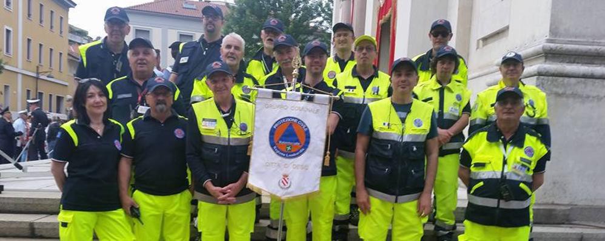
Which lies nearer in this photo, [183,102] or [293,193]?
[293,193]

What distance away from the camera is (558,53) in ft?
19.2

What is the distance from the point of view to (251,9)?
108 feet

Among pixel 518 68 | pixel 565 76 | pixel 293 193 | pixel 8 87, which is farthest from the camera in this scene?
pixel 8 87

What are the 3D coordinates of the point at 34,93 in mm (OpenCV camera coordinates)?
(-22275, -2265, 37875)

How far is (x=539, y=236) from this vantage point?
17.3 ft

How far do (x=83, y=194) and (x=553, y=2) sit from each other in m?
5.88

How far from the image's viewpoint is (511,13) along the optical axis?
275 inches

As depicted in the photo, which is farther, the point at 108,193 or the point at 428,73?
the point at 428,73

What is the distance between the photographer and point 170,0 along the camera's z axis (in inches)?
2222

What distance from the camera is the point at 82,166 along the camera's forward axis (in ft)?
12.4

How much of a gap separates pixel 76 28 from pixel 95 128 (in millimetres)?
63616

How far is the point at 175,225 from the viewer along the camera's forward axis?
13.2 ft

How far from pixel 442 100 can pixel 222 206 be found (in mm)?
2447

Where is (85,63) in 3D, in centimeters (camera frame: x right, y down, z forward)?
(-240, -63, 504)

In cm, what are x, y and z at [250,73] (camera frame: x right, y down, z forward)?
(-65, -58, 567)

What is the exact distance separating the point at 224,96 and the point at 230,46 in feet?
3.48

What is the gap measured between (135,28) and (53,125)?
43150mm

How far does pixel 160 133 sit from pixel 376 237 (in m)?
2.10

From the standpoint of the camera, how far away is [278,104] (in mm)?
3736

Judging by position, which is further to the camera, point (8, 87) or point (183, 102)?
point (8, 87)

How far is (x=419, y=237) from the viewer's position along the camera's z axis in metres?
3.95

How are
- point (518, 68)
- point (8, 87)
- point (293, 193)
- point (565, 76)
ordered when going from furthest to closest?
point (8, 87) → point (565, 76) → point (518, 68) → point (293, 193)
